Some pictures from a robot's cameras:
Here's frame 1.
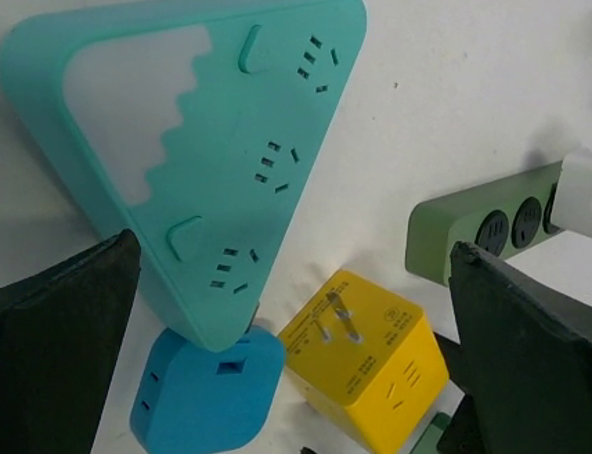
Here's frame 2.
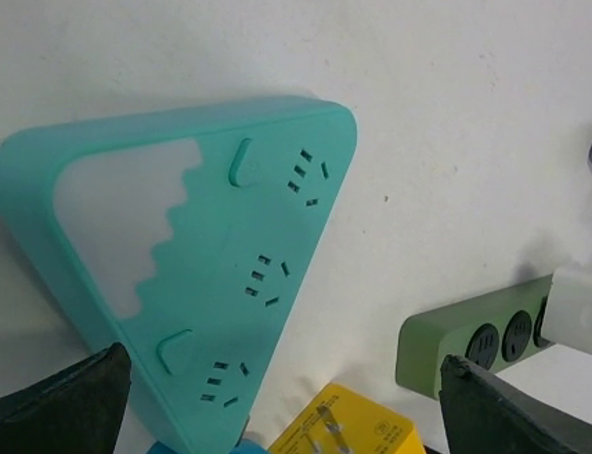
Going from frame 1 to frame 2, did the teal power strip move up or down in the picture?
down

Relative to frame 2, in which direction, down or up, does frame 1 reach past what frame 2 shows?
down

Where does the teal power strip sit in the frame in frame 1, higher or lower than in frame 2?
higher

